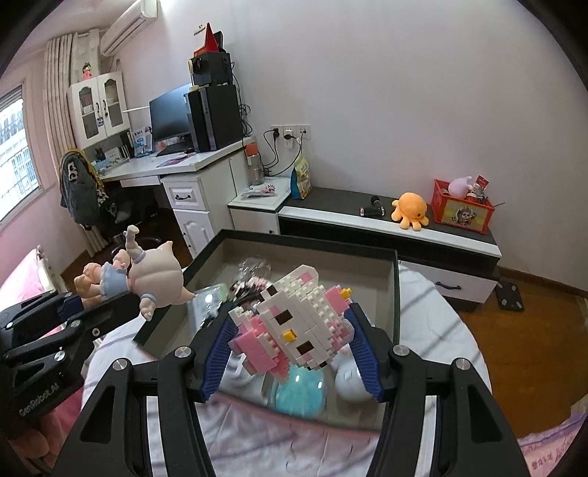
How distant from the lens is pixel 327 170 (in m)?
1.272

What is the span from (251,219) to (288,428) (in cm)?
111.4

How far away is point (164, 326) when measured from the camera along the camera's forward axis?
25.4 cm

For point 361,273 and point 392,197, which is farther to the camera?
point 392,197

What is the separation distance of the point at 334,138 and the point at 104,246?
237.0cm

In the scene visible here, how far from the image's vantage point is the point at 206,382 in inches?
2.57

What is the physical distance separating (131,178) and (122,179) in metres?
0.136

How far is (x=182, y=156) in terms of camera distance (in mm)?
1109

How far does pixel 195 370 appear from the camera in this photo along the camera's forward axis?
0.222 ft

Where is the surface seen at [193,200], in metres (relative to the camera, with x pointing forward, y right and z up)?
(1.067, -0.489, 0.260)

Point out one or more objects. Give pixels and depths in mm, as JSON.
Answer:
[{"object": "red crate", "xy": [462, 210], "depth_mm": 868}, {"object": "orange plush octopus", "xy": [409, 210], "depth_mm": 923}]

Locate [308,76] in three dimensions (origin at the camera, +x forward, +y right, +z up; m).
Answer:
(0.954, 0.104, 0.945)

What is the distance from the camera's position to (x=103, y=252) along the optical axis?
1754mm

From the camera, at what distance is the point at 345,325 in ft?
0.301

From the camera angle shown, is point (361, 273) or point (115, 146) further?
point (115, 146)

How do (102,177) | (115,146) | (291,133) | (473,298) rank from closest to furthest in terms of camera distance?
(473,298) → (291,133) → (102,177) → (115,146)

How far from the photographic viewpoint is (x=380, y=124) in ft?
3.236

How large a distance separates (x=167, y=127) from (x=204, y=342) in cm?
174.4
